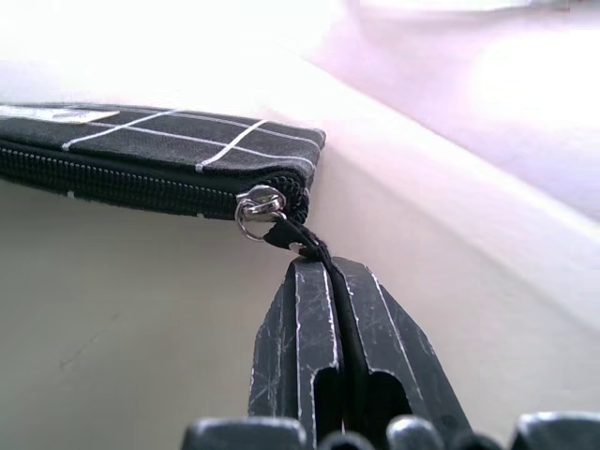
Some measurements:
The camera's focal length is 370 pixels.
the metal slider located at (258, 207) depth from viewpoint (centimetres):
8.7
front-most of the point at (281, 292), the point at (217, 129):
point at (281, 292)
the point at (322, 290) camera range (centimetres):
7.2
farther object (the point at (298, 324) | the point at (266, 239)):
point at (266, 239)
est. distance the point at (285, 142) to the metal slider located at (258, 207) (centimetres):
5.2
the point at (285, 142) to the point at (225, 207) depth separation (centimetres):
4.4
